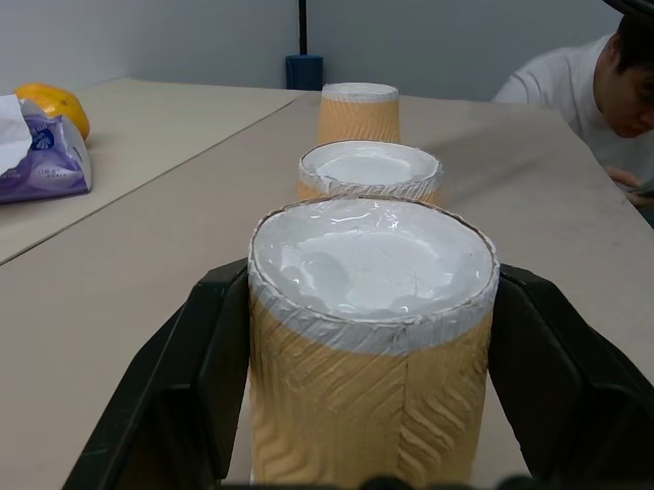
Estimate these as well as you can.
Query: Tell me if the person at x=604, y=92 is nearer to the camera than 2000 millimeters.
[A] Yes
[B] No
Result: [A]
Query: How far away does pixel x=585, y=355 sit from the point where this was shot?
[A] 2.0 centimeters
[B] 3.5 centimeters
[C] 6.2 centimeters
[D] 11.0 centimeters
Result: [C]
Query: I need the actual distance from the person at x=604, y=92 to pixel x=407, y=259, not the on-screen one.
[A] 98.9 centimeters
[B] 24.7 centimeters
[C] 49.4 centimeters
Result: [A]
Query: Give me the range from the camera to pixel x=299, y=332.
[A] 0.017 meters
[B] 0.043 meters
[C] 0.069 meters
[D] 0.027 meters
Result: [C]
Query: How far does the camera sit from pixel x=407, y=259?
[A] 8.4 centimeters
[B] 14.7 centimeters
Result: [A]
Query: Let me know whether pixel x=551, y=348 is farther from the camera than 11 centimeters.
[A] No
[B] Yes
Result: [A]
